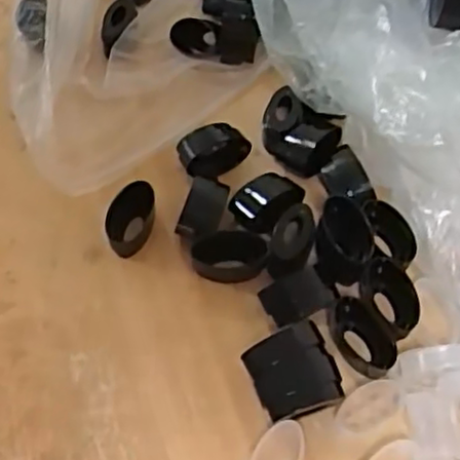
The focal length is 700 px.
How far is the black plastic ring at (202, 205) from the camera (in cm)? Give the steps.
Opposite edges: (213, 179), (190, 242)
True size ≈ 3.2 cm
Size in pixels = √((213 - 190)² + (242 - 179)²) = 67 px
Depth = focal length · true size / size in pixels = 700 · 3.2 / 67 = 33.4 cm
